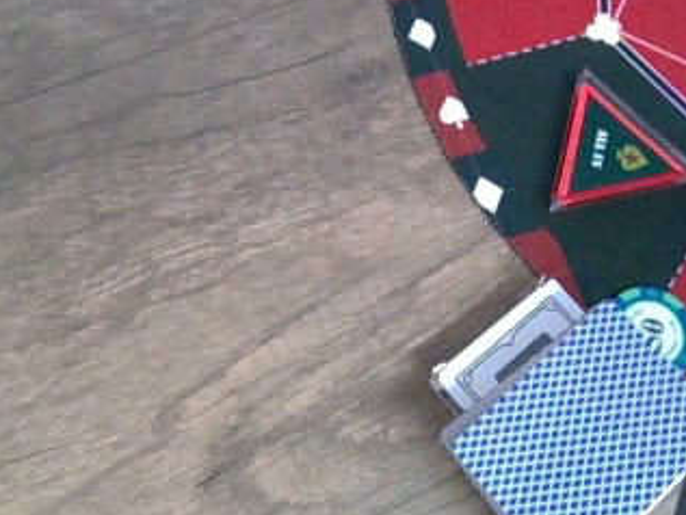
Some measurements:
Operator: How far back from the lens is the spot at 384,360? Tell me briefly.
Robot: 36.1 cm.
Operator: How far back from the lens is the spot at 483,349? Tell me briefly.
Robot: 34.7 cm.
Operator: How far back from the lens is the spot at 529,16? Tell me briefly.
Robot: 40.7 cm.
